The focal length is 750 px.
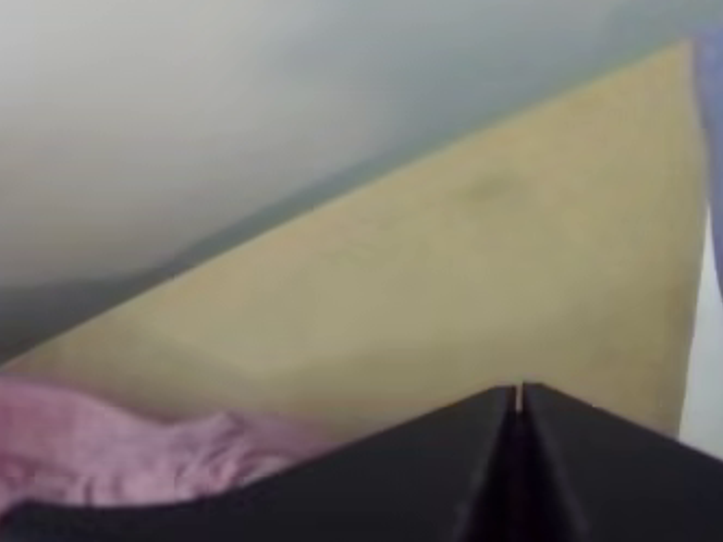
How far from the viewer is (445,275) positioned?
0.351 metres

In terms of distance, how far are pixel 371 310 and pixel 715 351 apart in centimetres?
16.7

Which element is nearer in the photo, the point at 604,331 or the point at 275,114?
the point at 604,331

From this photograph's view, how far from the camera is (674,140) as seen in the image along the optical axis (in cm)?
33.1

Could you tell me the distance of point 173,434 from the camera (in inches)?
13.38

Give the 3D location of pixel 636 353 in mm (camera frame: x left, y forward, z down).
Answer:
(-110, 288, 35)

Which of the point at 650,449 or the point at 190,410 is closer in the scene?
the point at 650,449

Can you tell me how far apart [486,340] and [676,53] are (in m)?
0.185

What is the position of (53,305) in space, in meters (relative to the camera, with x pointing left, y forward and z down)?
(0.216, 0.491, 0.027)

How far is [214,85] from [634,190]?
0.747 feet

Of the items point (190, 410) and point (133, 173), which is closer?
point (190, 410)

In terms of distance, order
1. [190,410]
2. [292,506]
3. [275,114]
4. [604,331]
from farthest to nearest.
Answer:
1. [275,114]
2. [190,410]
3. [604,331]
4. [292,506]

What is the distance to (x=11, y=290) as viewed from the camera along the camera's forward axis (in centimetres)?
47.1

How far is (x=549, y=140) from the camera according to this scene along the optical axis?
36.4cm

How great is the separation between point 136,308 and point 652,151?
30.2 centimetres

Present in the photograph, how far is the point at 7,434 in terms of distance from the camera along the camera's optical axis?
0.401 meters

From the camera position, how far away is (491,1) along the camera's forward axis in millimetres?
391

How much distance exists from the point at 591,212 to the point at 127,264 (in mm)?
300

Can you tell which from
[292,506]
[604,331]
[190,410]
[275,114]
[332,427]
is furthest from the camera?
[275,114]

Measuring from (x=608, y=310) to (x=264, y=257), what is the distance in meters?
0.190

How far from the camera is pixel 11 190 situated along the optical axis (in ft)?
1.360

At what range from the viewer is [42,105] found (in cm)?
37.9

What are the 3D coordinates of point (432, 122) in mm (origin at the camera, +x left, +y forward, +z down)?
(-42, 447, -90)
